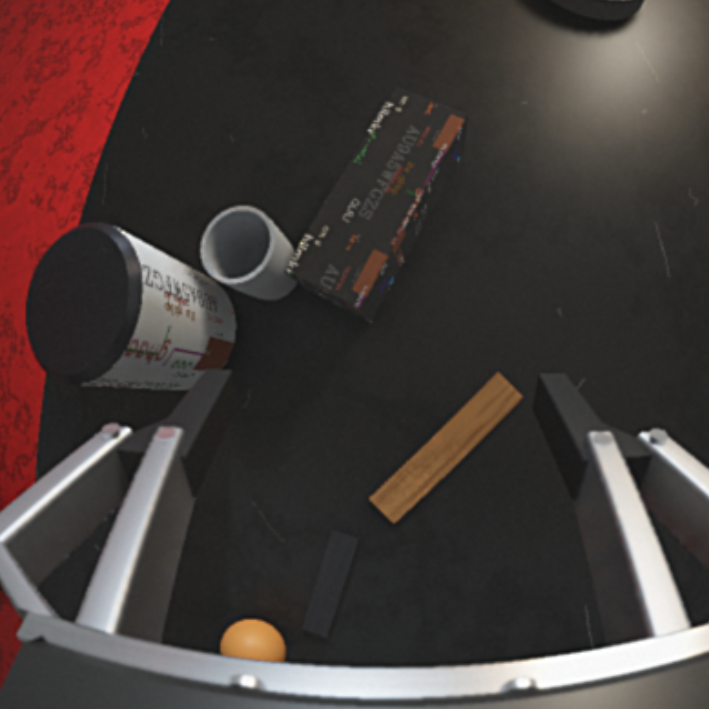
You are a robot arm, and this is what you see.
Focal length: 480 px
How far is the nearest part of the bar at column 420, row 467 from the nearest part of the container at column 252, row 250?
Approx. 11.9 cm
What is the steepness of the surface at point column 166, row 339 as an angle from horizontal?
Approx. 90°
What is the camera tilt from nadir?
Approx. 11°
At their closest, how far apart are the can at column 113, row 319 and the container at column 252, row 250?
Approx. 1.0 cm
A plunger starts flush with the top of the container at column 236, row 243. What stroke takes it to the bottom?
Approx. 5.0 cm
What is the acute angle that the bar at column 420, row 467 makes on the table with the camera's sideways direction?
Approx. 44°
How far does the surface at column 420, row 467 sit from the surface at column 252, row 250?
Approx. 16.2 cm
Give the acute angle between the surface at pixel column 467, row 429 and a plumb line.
Approx. 90°
